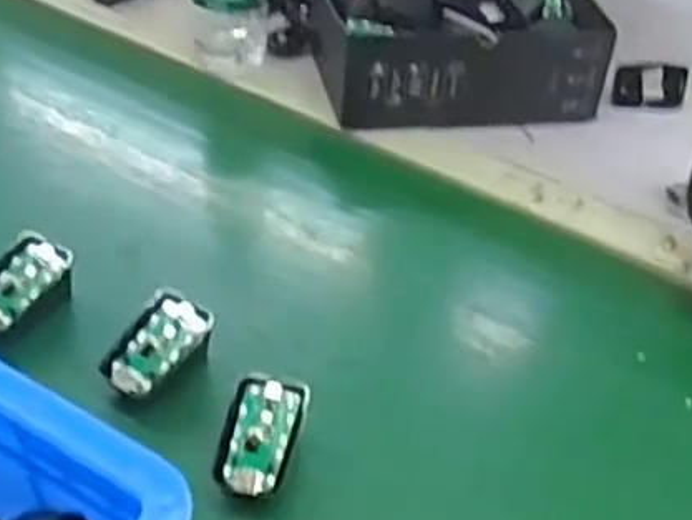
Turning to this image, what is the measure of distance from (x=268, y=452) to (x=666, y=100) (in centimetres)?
56.2

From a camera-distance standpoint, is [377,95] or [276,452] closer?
[276,452]

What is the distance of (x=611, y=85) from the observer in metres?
0.901

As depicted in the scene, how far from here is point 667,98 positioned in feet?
2.940

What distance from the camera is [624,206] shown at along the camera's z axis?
29.98 inches

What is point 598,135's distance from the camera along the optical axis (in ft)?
2.753

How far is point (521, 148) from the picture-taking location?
82.4 cm

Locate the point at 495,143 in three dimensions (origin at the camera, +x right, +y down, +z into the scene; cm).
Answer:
(13.1, -10.2, 83.0)

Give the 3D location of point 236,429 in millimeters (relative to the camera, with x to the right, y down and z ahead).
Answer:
(-63, 97, 552)

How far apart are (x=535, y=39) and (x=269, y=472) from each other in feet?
1.472

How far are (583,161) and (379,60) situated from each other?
195 millimetres

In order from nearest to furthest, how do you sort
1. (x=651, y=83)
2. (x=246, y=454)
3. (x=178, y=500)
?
(x=178, y=500) → (x=246, y=454) → (x=651, y=83)

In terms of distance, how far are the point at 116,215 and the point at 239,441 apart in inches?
12.05

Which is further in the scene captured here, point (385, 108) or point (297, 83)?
point (297, 83)

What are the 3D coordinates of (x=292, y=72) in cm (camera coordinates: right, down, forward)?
(-5.1, -18.2, 92.6)

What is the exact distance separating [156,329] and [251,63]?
0.373 m

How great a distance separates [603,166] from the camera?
0.799 metres

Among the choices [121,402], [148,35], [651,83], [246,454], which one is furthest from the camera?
[148,35]

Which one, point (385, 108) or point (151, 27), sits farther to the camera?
point (151, 27)

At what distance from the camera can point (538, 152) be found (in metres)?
0.821

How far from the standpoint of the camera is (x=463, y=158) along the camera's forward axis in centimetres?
81.5

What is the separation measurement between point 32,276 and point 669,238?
465 mm

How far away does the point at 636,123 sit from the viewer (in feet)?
2.799
